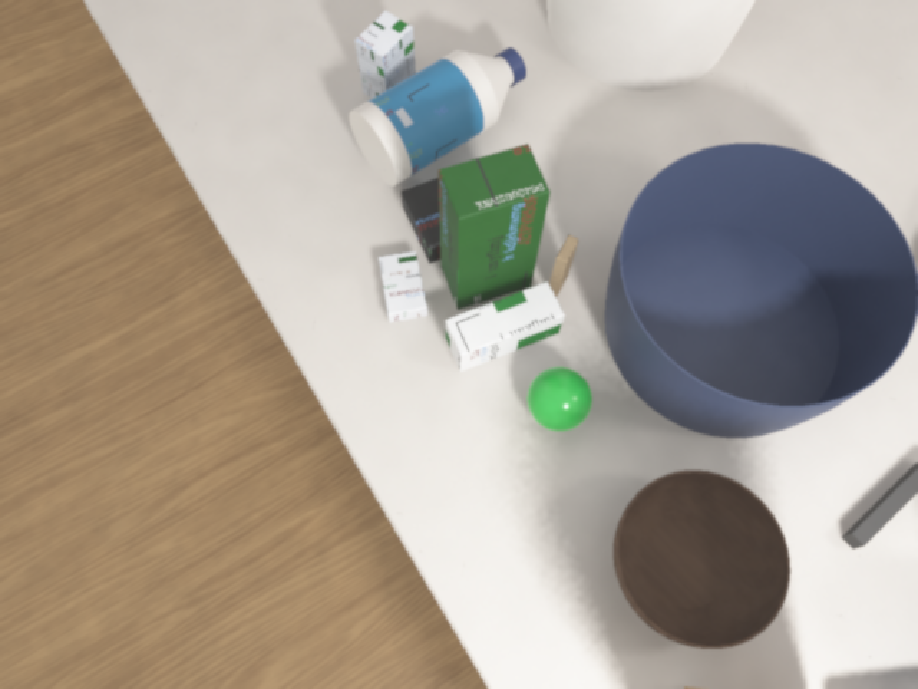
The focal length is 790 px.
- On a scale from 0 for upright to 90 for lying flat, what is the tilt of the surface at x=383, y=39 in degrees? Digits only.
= 90
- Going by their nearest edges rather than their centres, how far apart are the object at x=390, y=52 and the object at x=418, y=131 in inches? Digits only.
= 0.6
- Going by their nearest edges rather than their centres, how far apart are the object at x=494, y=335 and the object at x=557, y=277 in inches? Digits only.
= 0.3
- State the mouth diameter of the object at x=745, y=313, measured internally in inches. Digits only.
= 7.9
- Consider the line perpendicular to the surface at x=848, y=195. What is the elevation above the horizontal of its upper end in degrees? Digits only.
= 1
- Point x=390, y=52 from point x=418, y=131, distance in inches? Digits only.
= 3.2
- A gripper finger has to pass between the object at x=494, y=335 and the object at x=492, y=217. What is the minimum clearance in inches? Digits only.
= 0.6
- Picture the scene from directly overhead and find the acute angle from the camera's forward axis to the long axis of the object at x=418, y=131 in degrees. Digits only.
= 53
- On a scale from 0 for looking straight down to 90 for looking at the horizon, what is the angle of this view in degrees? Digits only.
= 22
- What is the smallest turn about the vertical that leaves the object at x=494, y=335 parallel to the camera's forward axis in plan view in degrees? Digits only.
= 66
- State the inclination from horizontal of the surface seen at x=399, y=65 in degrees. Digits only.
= 90
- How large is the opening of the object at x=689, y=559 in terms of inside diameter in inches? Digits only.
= 4.4
